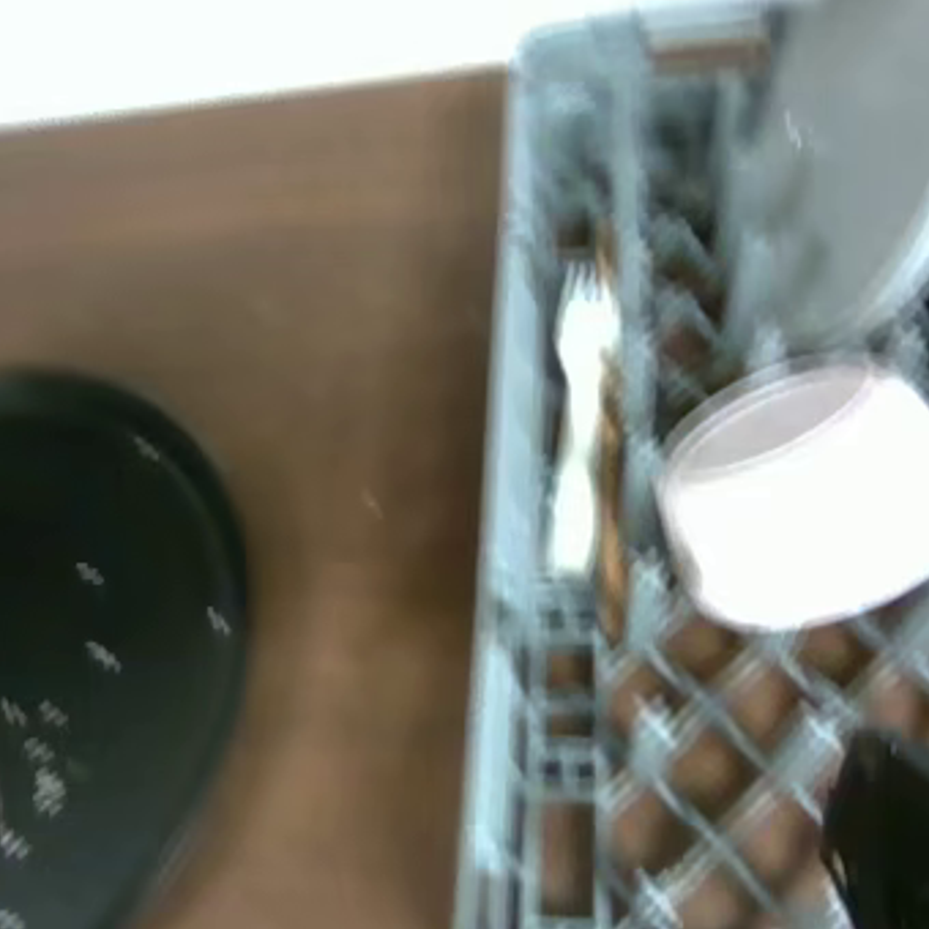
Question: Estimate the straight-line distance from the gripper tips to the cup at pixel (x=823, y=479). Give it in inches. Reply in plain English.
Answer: Measured from the fingertips, the cup at pixel (x=823, y=479) is 9.8 inches away.

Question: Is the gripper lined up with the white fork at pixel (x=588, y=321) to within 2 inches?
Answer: No

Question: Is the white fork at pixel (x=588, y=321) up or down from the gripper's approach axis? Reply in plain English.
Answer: For pointing at the white fork at pixel (x=588, y=321), the required vertical shift in the gripper's own frame is down.

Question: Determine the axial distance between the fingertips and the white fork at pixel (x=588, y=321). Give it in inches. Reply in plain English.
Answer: Counting only the direction the gripper points, the white fork at pixel (x=588, y=321) is ahead of the jaw tips by 13.5 inches.

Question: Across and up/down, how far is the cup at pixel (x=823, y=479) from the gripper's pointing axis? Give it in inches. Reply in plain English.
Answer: Aligning the claw with the cup at pixel (x=823, y=479) in the gripper's frame takes 5.5 inches to the right and 2.6 inches down.

